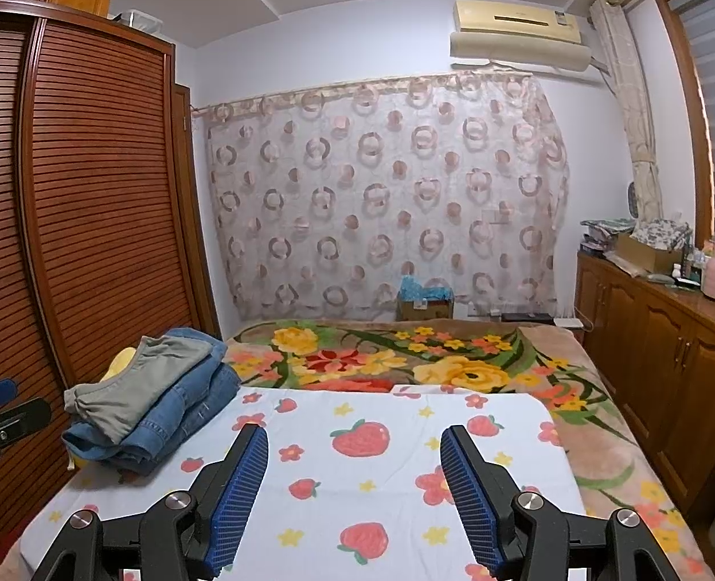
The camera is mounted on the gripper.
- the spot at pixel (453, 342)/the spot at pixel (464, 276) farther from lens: the spot at pixel (464, 276)
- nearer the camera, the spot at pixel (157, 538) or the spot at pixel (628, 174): the spot at pixel (157, 538)
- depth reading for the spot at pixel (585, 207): 1.84 meters
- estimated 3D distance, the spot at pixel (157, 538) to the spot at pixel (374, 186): 2.08 meters
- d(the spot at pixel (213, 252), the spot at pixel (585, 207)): 2.32 meters
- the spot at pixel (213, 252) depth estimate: 2.28 meters
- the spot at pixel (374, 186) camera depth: 2.03 meters
